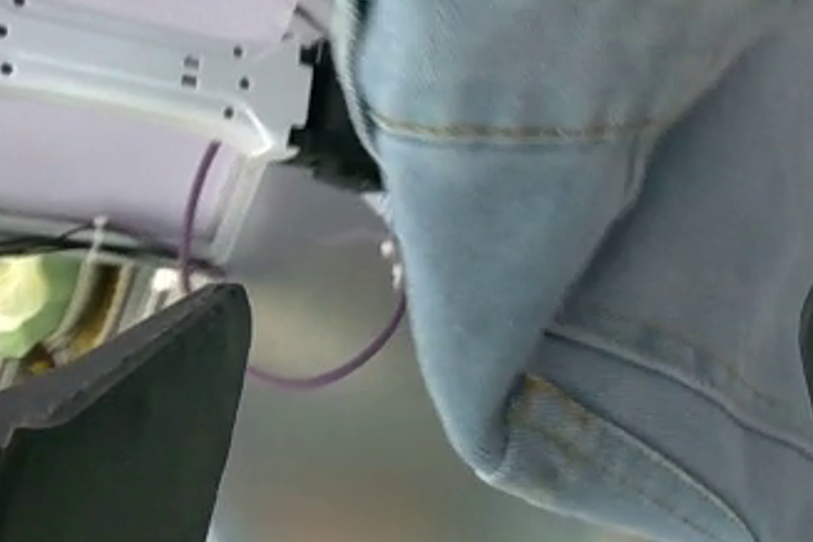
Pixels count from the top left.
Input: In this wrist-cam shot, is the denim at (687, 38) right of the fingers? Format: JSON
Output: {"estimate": true}
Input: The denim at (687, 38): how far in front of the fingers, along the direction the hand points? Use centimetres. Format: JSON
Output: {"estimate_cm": 7.5}
